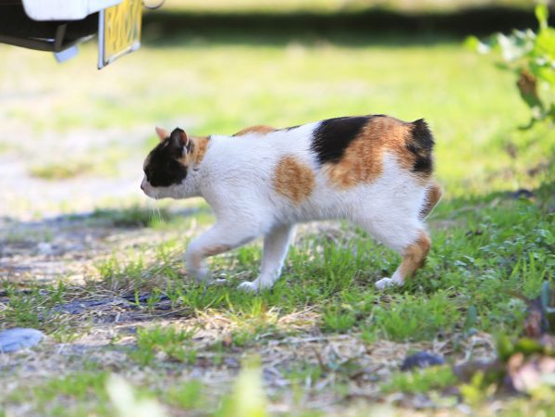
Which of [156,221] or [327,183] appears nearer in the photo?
[327,183]

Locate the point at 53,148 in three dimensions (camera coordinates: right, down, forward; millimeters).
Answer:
(-1615, -430, 13313)

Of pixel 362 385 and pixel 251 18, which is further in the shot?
pixel 251 18

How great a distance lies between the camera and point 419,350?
541cm

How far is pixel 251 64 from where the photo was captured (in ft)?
63.3

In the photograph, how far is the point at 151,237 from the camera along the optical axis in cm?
890

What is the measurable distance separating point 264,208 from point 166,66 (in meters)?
13.2

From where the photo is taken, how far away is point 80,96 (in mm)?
16681

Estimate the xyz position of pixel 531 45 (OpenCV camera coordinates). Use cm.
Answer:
(125, -80, 910)

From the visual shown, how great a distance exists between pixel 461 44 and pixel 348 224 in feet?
40.8

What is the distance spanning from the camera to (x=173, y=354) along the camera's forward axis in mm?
5435

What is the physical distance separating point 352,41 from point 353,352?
55.0 feet

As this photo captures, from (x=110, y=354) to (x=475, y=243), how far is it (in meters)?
2.25

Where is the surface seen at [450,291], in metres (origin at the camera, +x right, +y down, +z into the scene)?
(0.58, 0.28, 6.22)

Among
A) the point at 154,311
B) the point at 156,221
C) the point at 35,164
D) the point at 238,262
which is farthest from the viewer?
the point at 35,164

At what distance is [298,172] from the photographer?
6.38m

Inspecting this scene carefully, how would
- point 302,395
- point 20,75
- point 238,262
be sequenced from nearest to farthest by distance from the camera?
point 302,395 → point 238,262 → point 20,75

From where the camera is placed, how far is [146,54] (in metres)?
20.9

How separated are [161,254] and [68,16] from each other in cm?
157

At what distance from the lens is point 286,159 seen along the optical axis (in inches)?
253

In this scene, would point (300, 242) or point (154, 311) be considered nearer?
point (154, 311)

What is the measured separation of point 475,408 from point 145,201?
6047 mm

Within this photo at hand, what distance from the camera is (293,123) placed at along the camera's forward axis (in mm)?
13242
